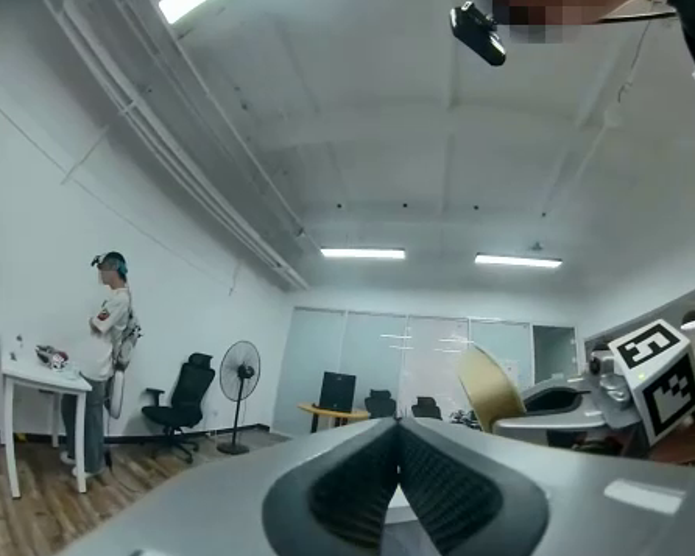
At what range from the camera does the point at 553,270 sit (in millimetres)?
3619

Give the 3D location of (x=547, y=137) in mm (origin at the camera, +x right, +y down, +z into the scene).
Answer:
(2200, -1762, 1945)

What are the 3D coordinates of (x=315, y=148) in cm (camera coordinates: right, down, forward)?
(-48.2, -176.6, 313.1)

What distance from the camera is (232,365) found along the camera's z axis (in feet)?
10.370

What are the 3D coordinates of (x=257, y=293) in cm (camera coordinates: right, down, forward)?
(-157.8, 25.2, 415.8)

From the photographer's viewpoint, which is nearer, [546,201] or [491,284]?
[546,201]

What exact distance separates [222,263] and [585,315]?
20.942ft

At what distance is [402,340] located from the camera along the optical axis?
3975 millimetres

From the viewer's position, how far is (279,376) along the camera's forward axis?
4.404 meters

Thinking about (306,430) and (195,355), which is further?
(306,430)

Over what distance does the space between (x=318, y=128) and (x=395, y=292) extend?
3002mm

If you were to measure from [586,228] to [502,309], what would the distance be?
2.109m

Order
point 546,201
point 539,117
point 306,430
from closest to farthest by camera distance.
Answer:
point 539,117 < point 546,201 < point 306,430

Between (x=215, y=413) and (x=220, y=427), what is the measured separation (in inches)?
10.38

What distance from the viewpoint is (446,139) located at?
2.515m

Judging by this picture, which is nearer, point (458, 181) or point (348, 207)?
point (458, 181)

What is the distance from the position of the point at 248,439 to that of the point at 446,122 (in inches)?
203.31

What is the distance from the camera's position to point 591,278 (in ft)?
9.819

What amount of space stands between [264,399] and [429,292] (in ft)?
12.147

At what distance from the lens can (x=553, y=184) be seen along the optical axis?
238.5 cm

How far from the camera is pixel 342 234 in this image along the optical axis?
4.620m

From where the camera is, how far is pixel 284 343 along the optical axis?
4651 mm

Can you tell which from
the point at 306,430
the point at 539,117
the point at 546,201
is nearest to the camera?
the point at 539,117
